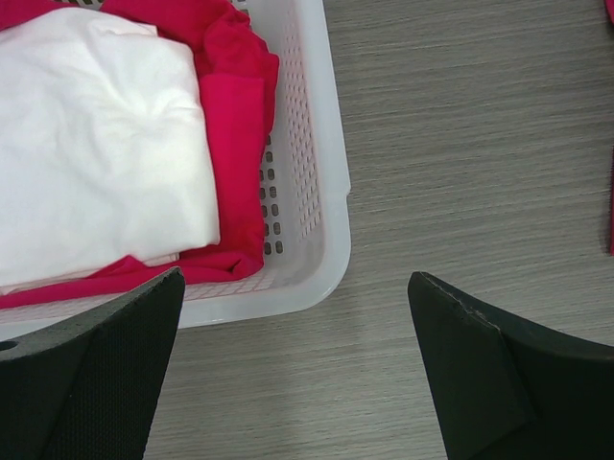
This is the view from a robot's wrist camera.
To reach the red cloth near <237, 69>, the hand has to go left.
Horizontally, the white cloth near <107, 172> is offset from the gripper to the left.
Ignoring sideways offset, the white basket near <303, 172> is ahead of the fingertips along the tool axis by 11.2 centimetres.
